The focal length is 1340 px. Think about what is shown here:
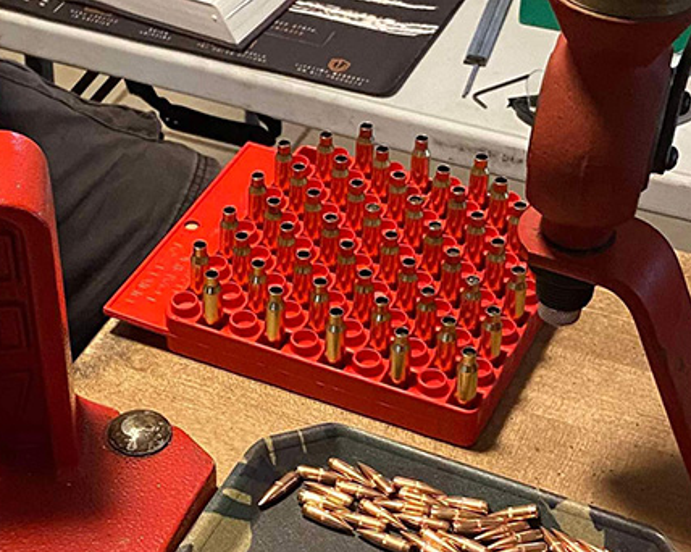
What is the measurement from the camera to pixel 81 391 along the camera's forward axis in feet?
2.66

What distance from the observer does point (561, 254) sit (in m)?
0.68

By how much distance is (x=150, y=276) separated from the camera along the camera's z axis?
870 mm

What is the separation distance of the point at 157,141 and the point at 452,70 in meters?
0.28

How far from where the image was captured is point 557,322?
72 cm

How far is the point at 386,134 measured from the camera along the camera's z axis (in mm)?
1164

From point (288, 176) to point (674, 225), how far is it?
3.76 feet

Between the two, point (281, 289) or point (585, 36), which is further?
point (281, 289)

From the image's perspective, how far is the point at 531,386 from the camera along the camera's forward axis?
0.83 metres

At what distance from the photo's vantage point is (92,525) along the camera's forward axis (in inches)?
28.1

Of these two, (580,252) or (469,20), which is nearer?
(580,252)

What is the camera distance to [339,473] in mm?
743

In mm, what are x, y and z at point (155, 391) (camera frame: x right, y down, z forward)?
(-117, 71, 818)

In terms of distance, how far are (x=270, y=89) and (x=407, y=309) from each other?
0.41 m

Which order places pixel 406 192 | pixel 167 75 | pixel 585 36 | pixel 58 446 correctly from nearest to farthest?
pixel 585 36 < pixel 58 446 < pixel 406 192 < pixel 167 75

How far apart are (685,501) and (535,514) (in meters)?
0.10

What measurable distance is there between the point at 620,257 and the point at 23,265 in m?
0.30

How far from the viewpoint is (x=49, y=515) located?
72 centimetres

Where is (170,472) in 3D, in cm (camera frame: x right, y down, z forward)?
(-10, 11, 74)

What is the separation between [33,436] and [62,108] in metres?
0.58

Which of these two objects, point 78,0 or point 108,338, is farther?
point 78,0

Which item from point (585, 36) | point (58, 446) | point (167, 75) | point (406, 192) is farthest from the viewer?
point (167, 75)

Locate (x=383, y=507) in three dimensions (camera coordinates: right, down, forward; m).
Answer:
(0.02, 0.12, 0.72)
